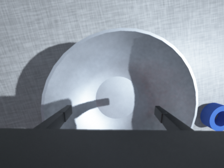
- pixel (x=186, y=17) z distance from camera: 0.182m
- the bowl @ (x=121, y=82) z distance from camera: 0.182m
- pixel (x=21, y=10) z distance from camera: 0.153m
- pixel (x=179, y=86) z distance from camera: 0.150m
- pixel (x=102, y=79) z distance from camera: 0.177m
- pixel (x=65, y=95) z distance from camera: 0.145m
